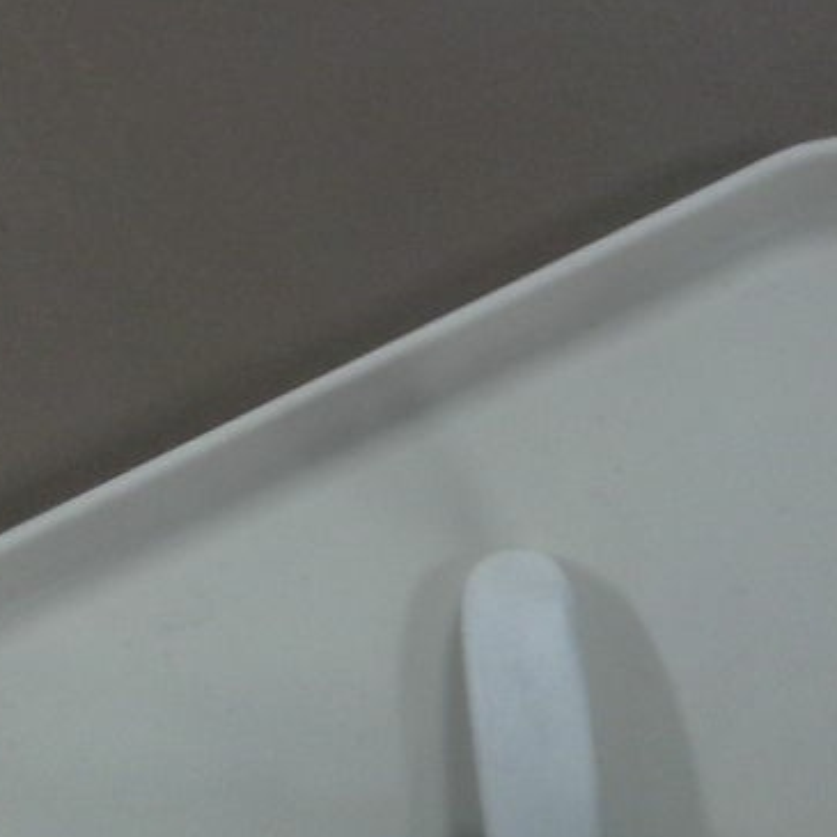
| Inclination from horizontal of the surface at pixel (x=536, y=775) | 5° |
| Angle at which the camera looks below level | 84° |
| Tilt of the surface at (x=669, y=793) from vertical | 90° |
